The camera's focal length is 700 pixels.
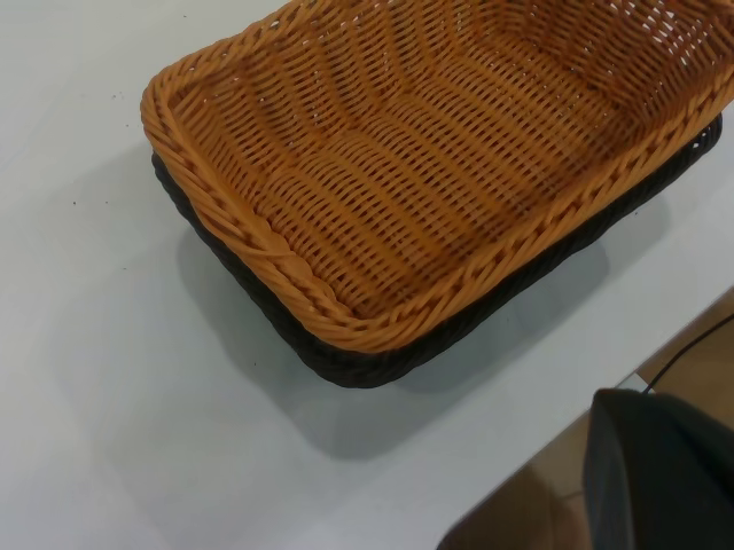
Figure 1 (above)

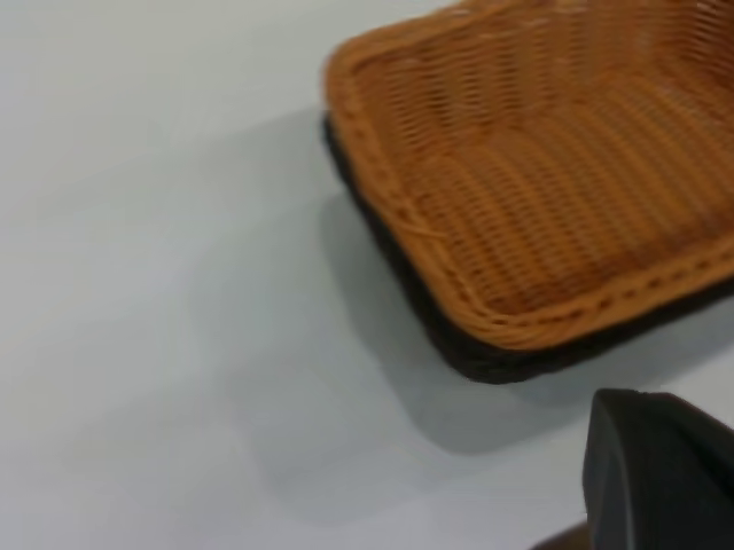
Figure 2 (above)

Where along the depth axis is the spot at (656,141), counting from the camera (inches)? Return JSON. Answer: {"estimate_in": 17.9}
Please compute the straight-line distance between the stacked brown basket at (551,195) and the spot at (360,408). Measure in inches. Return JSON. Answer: {"estimate_in": 7.0}
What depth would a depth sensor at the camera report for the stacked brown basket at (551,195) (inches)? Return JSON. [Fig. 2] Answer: {"estimate_in": 17.0}
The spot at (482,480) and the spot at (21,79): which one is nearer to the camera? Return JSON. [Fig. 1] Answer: {"estimate": "spot at (482,480)"}
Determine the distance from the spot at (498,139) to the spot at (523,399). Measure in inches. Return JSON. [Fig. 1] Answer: {"estimate_in": 6.6}
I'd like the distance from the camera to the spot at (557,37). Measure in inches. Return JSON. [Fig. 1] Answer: {"estimate_in": 18.6}
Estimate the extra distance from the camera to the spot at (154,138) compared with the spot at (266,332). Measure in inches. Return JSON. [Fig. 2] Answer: {"estimate_in": 3.1}
